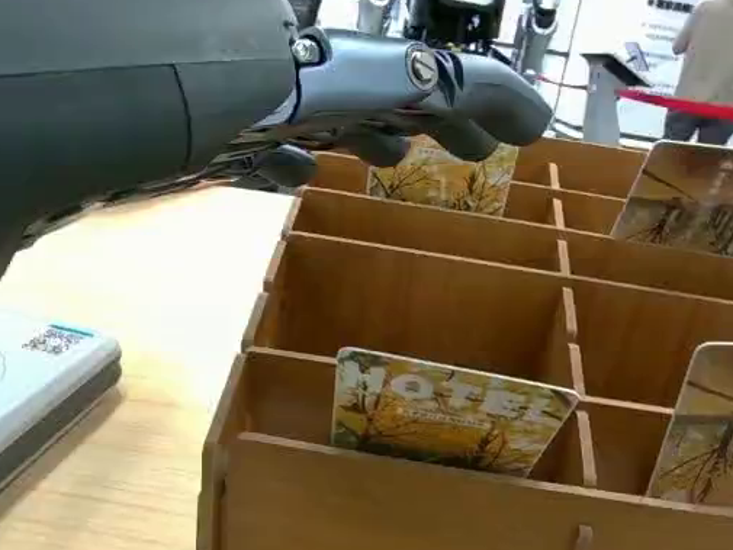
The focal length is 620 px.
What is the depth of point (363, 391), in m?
0.122
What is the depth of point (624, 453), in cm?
15.3
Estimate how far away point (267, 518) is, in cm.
14.0
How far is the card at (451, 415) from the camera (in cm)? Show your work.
Physical span ≈ 4.5 cm
Opposite edges: (334, 395), (556, 434)
Apparent span = sqrt((556 - 334)^2 + (434 - 395)^2) = 225 px
Depth = focal length * physical span / apparent span = 620 * 4.5 / 225 = 12.4 cm
